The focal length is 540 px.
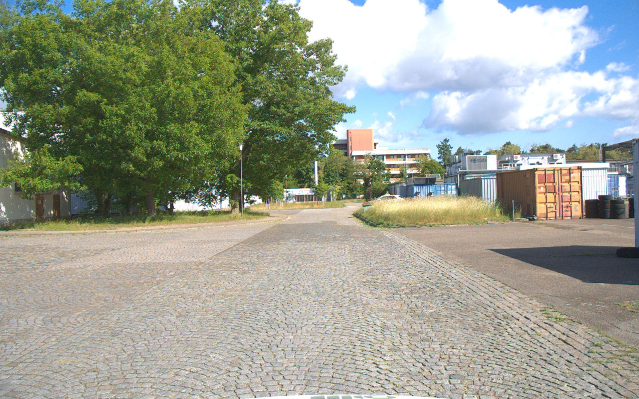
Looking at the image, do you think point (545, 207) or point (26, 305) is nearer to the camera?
point (26, 305)

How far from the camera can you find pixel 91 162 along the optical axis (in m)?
30.1

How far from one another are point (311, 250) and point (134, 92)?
1713cm

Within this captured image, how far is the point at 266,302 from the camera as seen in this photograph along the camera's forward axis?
800 cm

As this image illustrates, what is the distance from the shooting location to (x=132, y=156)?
27782 mm

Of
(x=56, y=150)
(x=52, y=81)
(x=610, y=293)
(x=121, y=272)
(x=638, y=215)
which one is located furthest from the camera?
(x=56, y=150)

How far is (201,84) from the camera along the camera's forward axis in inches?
1170

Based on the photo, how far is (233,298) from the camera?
8327mm

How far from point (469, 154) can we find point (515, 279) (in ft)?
187

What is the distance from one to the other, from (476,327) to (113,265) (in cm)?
979

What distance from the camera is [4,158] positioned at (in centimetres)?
3065

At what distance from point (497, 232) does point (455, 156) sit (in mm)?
48969

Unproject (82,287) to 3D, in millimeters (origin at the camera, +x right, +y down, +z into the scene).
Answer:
(-4414, 1593, 9800)

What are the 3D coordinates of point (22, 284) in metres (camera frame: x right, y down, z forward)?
(-5.84, 1.63, 10.40)

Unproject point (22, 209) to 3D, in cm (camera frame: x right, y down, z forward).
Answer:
(-1818, 77, 3235)

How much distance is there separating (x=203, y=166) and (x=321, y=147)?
14501 mm

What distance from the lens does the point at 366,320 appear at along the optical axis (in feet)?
22.2

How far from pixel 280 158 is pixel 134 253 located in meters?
28.1

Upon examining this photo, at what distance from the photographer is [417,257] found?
13928mm

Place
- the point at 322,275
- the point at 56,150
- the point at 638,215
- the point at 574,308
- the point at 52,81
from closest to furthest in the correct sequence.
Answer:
the point at 574,308, the point at 322,275, the point at 638,215, the point at 52,81, the point at 56,150

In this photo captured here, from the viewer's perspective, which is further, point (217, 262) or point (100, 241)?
point (100, 241)

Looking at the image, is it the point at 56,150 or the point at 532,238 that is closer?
the point at 532,238

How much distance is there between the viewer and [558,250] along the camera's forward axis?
13.8m
